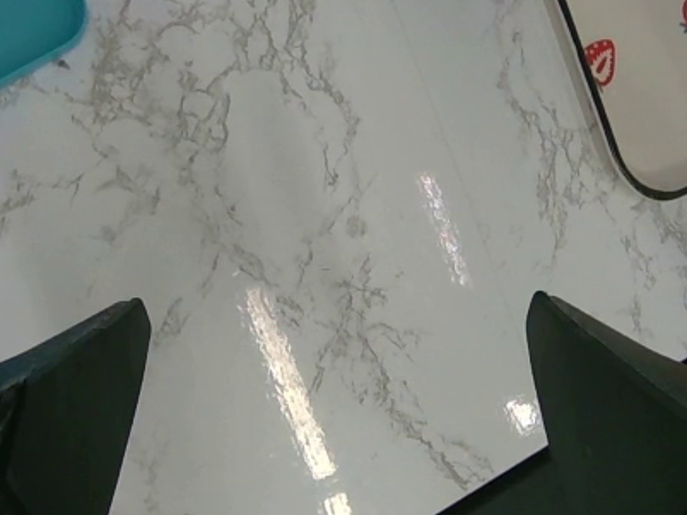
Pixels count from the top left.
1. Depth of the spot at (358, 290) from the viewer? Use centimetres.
38.0 cm
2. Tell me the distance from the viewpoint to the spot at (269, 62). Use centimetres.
37.3 cm
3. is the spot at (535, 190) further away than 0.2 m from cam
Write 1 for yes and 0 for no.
1
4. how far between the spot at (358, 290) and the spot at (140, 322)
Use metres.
0.239 m
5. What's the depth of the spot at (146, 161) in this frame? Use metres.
0.340 m
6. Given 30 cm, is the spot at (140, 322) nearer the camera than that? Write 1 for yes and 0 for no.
1
